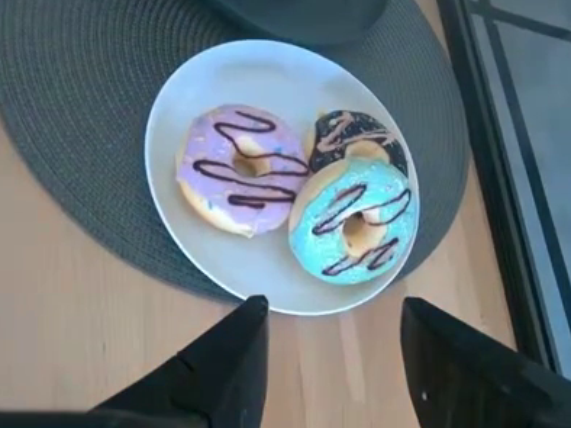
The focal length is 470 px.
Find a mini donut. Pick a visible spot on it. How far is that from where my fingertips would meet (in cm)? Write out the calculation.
Where the fingertips would meet: pixel (342, 332), depth ~ 10.9 cm
Mini donut: pixel (242, 170), depth ~ 28.8 cm
Ahead = object depth - fingertip depth = 28.8 - 10.9 = 17.9 cm
Right of the fingertips ~ -4.3 cm
Down from the fingertips ~ -6.8 cm
Distance = sqrt(ahead**2 + right**2 + down**2) = sqrt(17.9**2 + (-4.3)**2 + (-6.8)**2) = 19.6 cm
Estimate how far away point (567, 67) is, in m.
2.254
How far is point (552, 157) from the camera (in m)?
1.984
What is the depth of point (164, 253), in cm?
28.4
